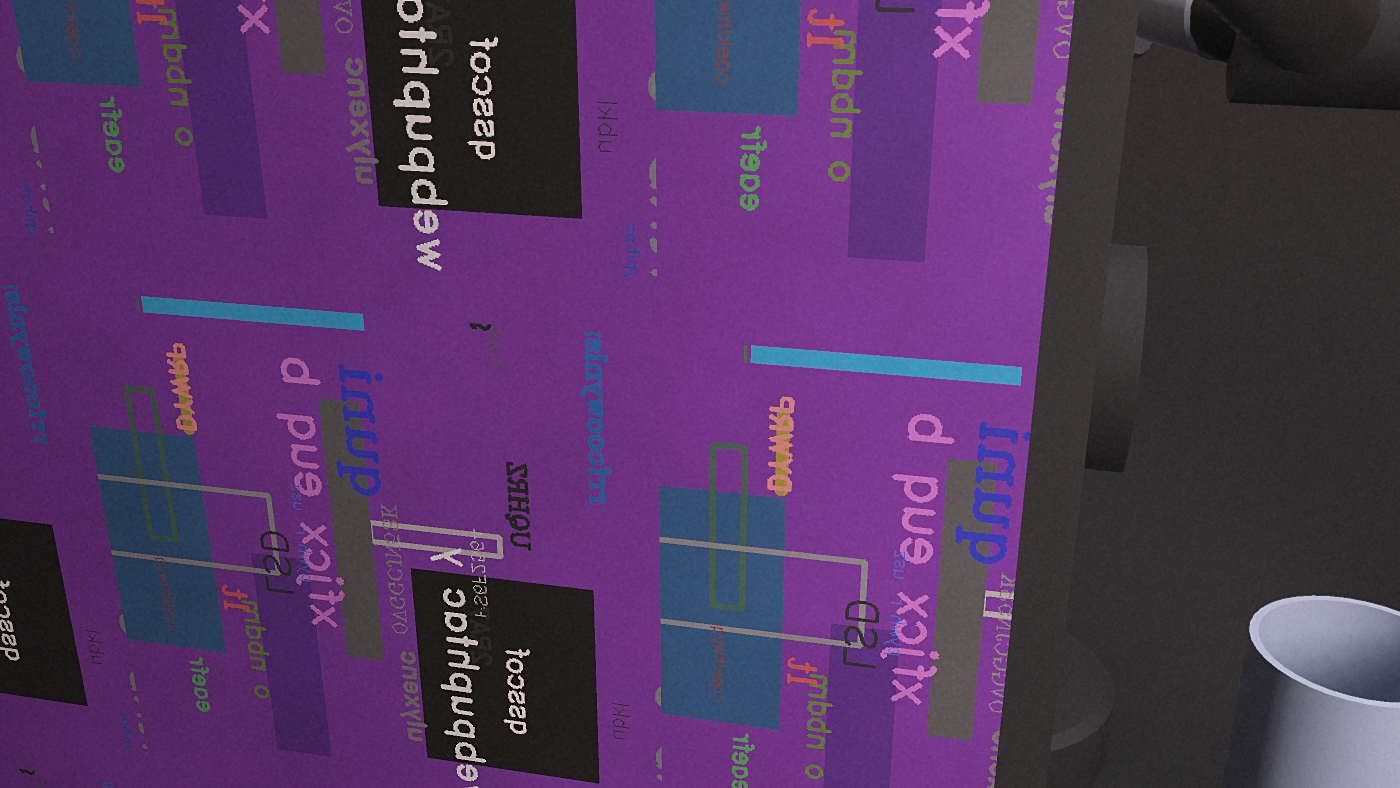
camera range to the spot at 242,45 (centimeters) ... 22.6
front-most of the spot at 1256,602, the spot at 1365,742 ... spot at 1365,742
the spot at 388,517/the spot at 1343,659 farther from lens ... spot at 1343,659
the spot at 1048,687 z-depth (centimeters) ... 23.7
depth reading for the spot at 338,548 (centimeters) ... 26.0
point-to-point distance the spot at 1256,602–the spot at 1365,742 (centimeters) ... 24.5
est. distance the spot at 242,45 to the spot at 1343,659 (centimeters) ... 45.1
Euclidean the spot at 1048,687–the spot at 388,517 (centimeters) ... 12.3
